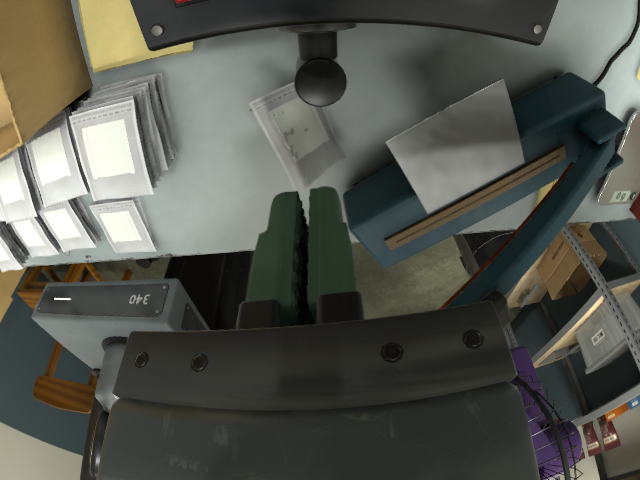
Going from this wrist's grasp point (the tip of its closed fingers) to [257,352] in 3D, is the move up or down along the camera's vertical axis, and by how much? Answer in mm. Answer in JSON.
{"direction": "down", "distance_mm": 31}

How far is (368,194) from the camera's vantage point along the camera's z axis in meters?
0.32

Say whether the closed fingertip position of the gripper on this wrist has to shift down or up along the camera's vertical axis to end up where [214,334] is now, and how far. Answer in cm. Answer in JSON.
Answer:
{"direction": "down", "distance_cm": 2.9}

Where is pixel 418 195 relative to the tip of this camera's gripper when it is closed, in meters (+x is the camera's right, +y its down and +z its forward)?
(0.095, -0.035, 0.148)

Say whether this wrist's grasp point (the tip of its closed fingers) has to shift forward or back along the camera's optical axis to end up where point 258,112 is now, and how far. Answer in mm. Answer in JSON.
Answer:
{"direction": "forward", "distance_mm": 114}

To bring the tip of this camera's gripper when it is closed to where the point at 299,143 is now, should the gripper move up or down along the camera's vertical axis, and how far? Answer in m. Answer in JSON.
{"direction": "up", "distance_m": 0.081}

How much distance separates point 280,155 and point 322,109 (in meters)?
0.07

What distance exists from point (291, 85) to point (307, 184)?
0.09m

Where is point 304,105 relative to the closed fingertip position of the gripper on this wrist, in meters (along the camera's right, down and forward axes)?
(-0.011, -0.117, 0.137)

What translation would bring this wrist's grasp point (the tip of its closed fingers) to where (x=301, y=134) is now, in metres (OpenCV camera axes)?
(-0.014, -0.089, 0.141)

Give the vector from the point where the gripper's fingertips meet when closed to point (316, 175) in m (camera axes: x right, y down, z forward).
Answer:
(0.000, -0.054, 0.155)

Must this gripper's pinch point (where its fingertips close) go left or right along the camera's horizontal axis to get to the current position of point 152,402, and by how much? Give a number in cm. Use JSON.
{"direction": "left", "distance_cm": 3.6}

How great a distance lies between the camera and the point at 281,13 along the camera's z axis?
120 mm

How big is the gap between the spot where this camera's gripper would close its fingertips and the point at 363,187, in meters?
0.21

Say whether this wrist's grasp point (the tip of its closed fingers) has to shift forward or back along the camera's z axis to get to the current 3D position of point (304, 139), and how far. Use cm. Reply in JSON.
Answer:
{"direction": "forward", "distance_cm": 14.3}

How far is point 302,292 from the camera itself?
0.10 m

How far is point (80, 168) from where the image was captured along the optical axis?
242mm

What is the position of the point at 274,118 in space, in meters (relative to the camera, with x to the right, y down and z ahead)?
(-0.039, -0.103, 0.249)

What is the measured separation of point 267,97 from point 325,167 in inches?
3.42

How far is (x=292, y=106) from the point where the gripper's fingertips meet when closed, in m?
0.17
